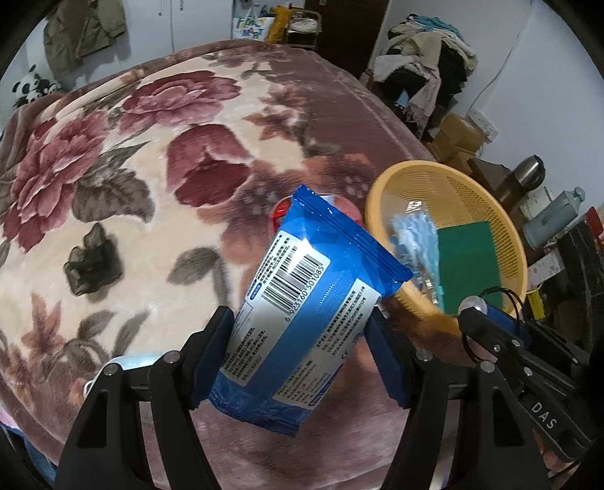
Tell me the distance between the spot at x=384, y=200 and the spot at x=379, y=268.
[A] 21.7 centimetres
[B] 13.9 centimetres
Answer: A
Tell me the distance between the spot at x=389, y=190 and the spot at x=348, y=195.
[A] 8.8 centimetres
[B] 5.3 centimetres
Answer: A
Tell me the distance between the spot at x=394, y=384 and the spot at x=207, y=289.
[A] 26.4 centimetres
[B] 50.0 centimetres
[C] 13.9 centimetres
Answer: A
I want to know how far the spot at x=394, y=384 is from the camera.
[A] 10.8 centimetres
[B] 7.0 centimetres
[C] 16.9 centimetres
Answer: B
